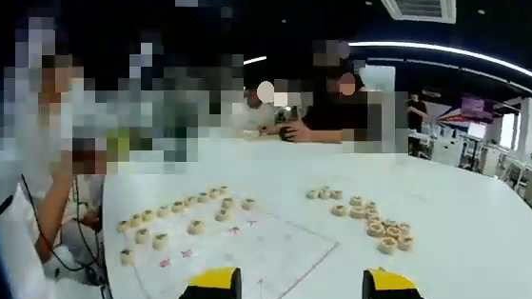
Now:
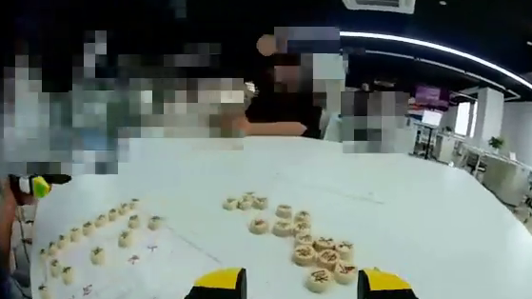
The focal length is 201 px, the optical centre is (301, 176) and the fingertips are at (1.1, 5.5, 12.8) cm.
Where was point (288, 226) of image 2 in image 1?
[362, 211]
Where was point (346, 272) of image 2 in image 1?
[406, 241]
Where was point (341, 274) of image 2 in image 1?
[402, 242]
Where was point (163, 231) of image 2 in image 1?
[258, 211]
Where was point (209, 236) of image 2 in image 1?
[300, 215]
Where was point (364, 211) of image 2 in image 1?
[417, 206]
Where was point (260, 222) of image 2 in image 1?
[340, 206]
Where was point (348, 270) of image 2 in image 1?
[407, 240]
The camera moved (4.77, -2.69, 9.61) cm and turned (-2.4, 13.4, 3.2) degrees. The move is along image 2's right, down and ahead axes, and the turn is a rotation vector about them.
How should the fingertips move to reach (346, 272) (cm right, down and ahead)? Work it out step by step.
Match in image 1: (406, 241)
Lens distortion: large, but it mostly cancels out here
Corrected for the turn = (406, 241) rotated by (2.4, -13.4, -3.2) degrees = (354, 222)
Shift in y = 222 - 272 = -50 px
Pixels from centre = 222 - 176 = 46 px
Depth = (focal length * move down - pixels from centre * move ahead) / shift = (201 * (-2.69) - 46 * 9.61) / (-50) = (-540.69 - 442.06) / (-50) = -982.75 / (-50) = 19.7 cm
Right of the camera ≈ 4.9 cm
Down from the camera ≈ 10.4 cm
Offset = (right, down, depth) - fingertips = (4.9, 10.4, 19.7) - (1.1, 5.5, 12.8) = (3.8, 4.9, 6.9) cm
Between the fingers? no
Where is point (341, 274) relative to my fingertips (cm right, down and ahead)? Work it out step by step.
Match in image 1: (402, 242)
Lens distortion: large, but it mostly cancels out here
Corrected for the turn = (402, 242) rotated by (2.4, -13.4, -3.2) degrees = (351, 224)
Shift in y = 224 - 274 = -50 px
Pixels from centre = 224 - 176 = 48 px
Depth = (focal length * move down - pixels from centre * move ahead) / shift = (201 * (-2.69) - 48 * 9.61) / (-50) = (-540.69 - 461.28) / (-50) = -1001.97 / (-50) = 20.0 cm
Right of the camera ≈ 4.4 cm
Down from the camera ≈ 10.8 cm
Offset = (right, down, depth) - fingertips = (4.4, 10.8, 20.0) - (1.1, 5.5, 12.8) = (3.3, 5.3, 7.2) cm
Between the fingers? no
